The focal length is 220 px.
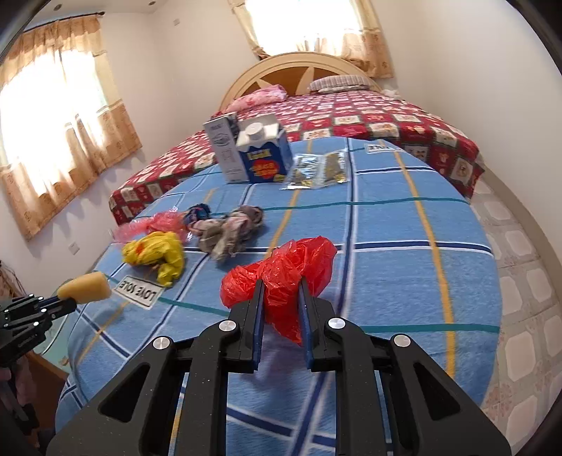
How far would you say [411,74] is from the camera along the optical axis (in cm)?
157.1

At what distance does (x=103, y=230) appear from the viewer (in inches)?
60.01

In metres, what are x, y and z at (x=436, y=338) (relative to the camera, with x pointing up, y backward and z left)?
(-0.068, -0.096, -0.100)

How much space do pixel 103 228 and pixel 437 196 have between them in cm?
222.8

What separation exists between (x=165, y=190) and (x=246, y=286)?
2.726 feet

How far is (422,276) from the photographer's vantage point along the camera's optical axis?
5.40 inches

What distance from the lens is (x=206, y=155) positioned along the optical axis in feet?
2.344

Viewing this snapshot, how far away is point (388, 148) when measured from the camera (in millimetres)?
324

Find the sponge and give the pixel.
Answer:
(84, 288)

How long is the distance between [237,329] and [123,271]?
0.948 feet

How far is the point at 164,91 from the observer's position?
6.851ft

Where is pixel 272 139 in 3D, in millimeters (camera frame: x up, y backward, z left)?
(140, -316, 8)

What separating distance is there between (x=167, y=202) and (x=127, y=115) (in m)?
2.077

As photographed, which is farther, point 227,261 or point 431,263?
point 227,261

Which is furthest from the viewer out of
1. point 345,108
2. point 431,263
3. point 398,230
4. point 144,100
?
point 144,100

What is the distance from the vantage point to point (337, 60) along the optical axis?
5.671 feet

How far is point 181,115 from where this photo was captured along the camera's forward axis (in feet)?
8.036

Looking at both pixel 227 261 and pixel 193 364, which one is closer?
pixel 193 364

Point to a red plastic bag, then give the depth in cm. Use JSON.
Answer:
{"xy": [281, 274], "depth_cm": 11.4}
